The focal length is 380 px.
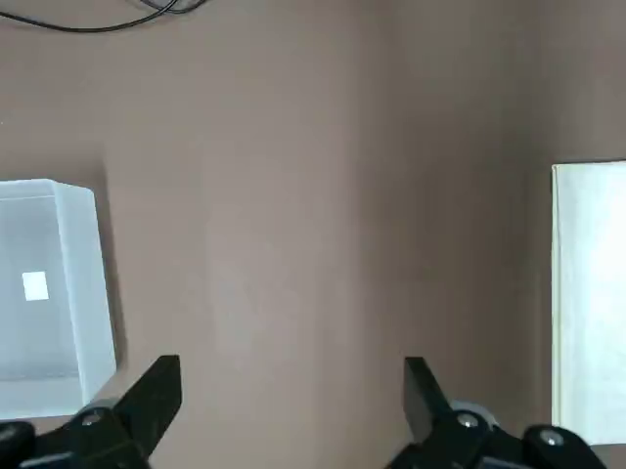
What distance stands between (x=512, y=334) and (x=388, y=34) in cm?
51.1

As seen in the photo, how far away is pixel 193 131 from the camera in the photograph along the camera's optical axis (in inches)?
23.02

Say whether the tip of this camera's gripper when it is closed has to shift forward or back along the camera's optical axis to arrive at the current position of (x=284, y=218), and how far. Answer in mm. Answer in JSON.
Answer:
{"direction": "forward", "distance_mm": 440}

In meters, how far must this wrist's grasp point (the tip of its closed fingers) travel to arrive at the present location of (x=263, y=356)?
0.48

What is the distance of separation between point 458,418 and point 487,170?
0.56m

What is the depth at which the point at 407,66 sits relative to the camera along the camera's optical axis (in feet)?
1.89

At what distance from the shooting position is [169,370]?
0.430ft

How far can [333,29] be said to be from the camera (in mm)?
571

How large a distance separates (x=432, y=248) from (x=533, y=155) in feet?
0.69

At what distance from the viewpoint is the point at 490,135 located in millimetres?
583

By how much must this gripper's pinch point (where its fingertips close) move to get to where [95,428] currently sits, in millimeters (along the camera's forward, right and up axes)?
(-63, -46, 4)

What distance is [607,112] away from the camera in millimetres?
579

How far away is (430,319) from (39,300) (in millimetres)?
632

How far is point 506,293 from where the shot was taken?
605 millimetres

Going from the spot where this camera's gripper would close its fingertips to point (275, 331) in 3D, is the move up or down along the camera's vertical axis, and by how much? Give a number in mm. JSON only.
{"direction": "down", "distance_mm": 97}

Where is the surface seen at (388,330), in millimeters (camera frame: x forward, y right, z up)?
(610, 119, -146)

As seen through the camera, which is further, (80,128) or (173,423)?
(173,423)

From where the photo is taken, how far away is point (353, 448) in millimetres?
627

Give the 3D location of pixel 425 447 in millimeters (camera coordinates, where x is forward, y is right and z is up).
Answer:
(83, 24, -46)

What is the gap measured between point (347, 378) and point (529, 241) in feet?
1.19

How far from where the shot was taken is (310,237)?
59.8cm

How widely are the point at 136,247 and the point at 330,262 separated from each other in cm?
30.8

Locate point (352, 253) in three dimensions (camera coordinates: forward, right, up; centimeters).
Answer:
(60.0, 6.0, -2.1)

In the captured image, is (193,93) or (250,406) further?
(250,406)
